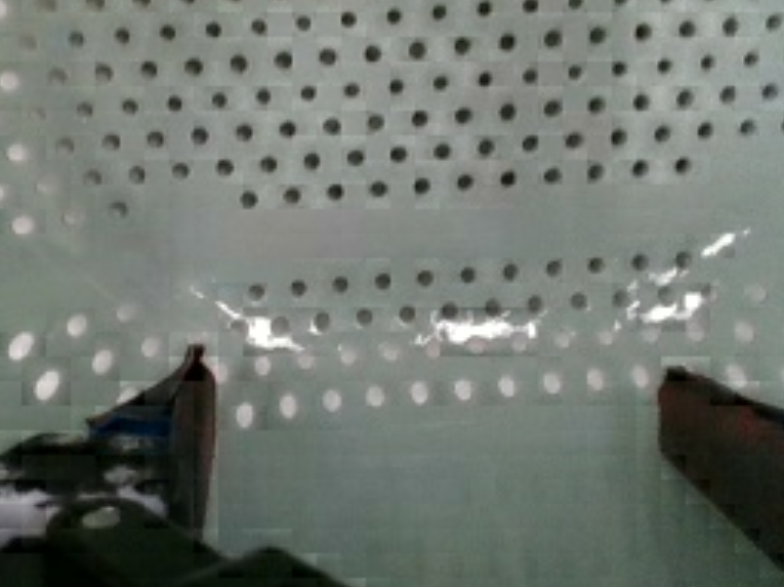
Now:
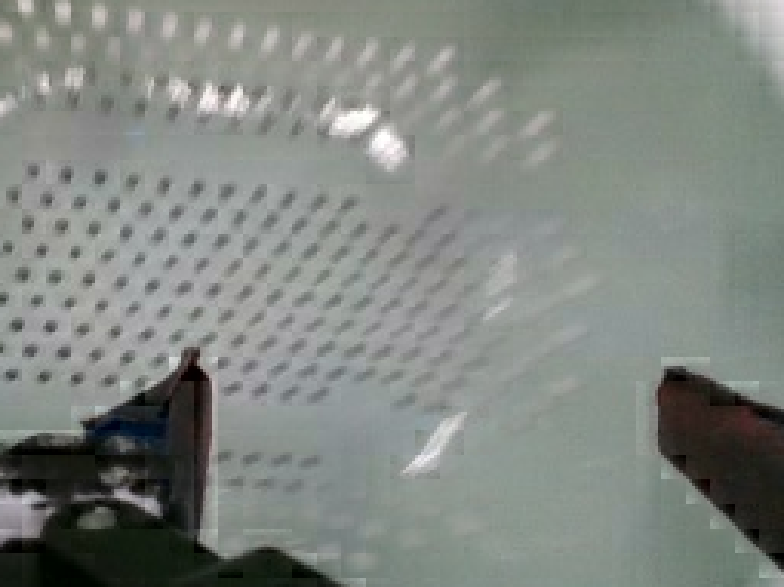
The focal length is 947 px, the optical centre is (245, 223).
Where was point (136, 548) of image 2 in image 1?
on the gripper
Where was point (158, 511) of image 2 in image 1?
on the gripper
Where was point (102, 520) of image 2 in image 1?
on the gripper
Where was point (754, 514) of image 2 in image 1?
on the gripper
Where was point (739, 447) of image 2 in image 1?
on the gripper
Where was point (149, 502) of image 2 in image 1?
on the gripper
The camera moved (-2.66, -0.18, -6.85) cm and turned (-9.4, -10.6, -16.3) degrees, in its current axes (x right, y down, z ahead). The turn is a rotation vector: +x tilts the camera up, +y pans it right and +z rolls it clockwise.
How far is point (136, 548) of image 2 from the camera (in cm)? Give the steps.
In image 1: it moves with the camera, so can't triangulate
Estimated depth ≈ 9.8 cm
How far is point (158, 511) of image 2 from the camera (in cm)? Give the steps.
In image 1: it moves with the camera, so can't triangulate
Estimated depth ≈ 10.9 cm
